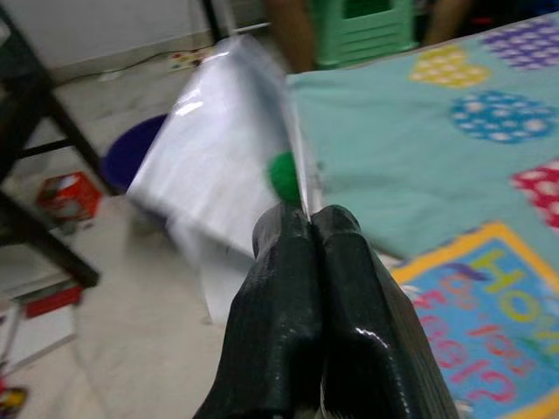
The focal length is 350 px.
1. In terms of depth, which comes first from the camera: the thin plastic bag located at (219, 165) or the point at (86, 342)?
The thin plastic bag located at (219, 165) is closest.
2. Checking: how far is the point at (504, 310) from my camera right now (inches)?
The point at (504, 310) sits about 13.1 inches away.
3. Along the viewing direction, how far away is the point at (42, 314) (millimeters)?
The point at (42, 314) sits about 916 millimeters away.
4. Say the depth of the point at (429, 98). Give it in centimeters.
Estimated at 57.6 centimeters.
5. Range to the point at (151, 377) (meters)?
0.799 meters.
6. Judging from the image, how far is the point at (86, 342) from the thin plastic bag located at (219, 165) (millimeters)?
Looks like 940 millimeters.
